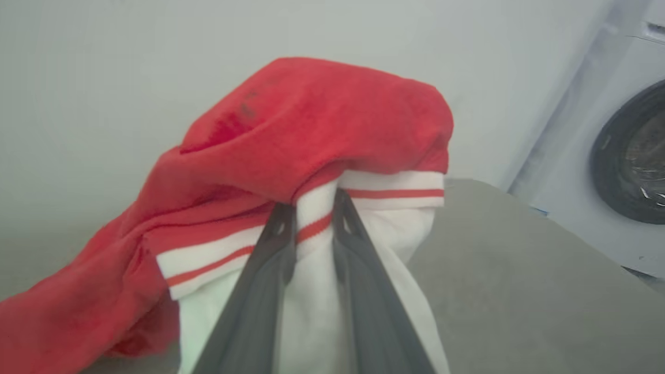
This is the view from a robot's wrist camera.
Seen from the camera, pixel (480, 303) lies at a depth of 32.1 centimeters.
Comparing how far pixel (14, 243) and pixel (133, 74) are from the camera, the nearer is pixel (14, 243).
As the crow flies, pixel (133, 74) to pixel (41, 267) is 30.4 centimeters.
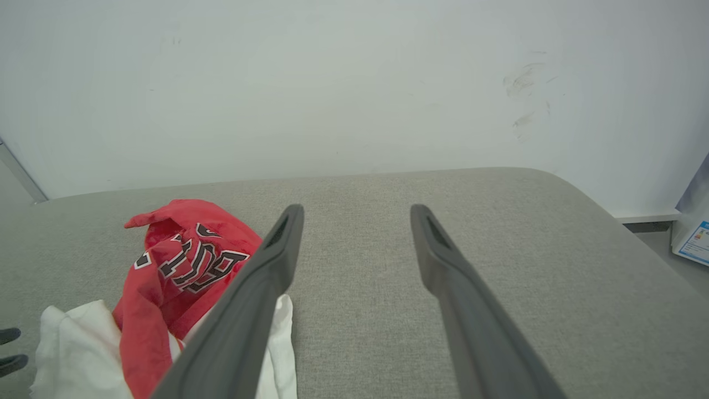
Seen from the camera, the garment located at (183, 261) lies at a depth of 24.9 centimeters.
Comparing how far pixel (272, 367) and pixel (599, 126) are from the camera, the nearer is pixel (272, 367).
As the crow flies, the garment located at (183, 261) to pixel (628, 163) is 96.9 centimeters.
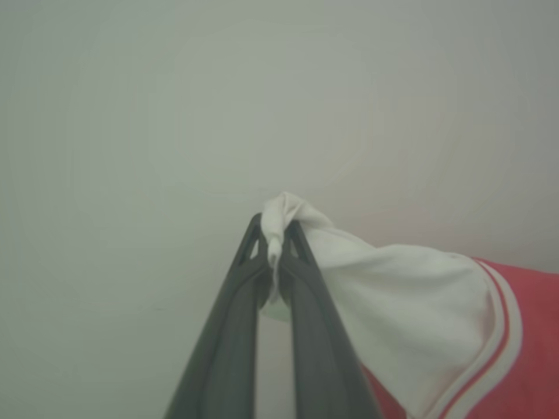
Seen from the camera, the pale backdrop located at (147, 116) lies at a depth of 24.2 centimeters.
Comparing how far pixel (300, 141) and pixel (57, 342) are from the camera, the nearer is pixel (300, 141).
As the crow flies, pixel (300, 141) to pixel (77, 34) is 20.0 centimeters.
